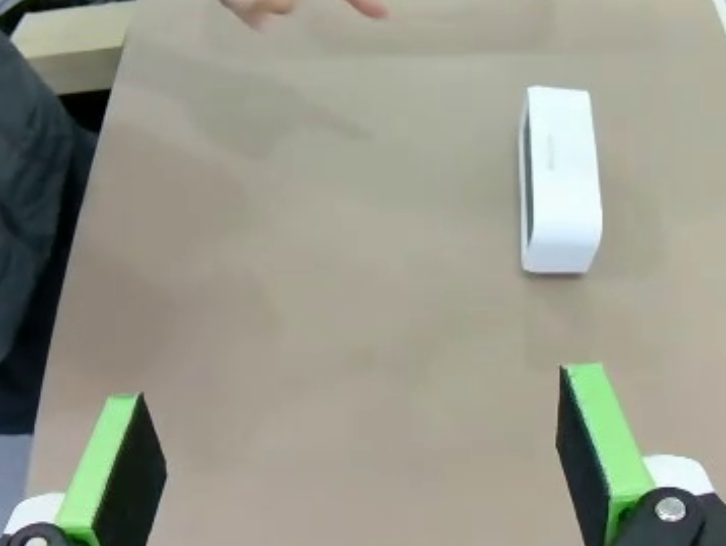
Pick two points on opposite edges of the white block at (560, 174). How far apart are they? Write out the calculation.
True size ~ 13.7 cm
Edges: (560, 90), (560, 273)
Size in the image = 273 - 90 = 183 px
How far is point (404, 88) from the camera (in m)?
0.643
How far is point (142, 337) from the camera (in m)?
0.532
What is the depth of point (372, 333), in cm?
52.3
